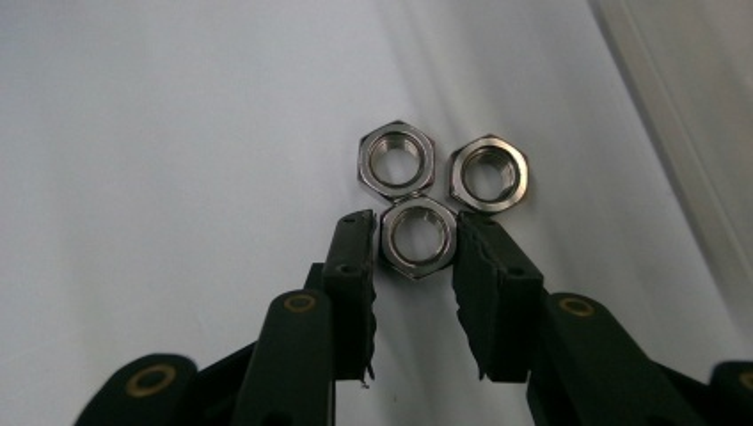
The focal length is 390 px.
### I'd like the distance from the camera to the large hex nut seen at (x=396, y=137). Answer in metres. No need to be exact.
That's 0.11 m.

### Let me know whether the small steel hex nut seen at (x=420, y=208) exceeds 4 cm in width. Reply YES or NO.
NO

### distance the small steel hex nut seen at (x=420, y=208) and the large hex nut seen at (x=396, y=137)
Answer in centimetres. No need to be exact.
My estimate is 3 cm.

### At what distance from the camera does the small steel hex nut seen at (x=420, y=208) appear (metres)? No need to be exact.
Roughly 0.09 m from the viewpoint.

